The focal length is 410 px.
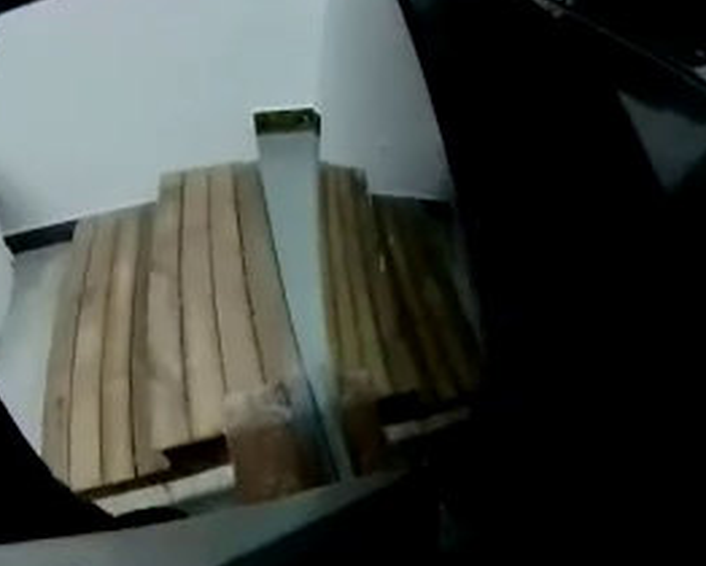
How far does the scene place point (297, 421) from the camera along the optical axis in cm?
77.6

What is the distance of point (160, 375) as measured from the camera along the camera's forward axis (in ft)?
3.061

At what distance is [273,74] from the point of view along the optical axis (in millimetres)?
1337

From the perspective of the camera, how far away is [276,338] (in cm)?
99.6

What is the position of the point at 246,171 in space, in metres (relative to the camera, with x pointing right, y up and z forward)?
(-0.378, 0.379, 1.448)

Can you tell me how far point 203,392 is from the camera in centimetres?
90.2

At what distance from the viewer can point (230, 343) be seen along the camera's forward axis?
3.237 feet

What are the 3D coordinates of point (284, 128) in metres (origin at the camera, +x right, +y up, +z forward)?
(-0.263, 0.545, 1.466)

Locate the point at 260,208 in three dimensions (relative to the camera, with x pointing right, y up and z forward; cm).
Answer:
(-29.2, 22.6, 131.0)

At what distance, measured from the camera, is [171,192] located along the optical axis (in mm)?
1370

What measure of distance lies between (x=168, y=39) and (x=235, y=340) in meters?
0.938

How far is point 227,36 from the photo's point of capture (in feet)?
4.013

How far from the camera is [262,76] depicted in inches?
52.63

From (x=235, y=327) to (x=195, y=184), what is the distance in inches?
24.59
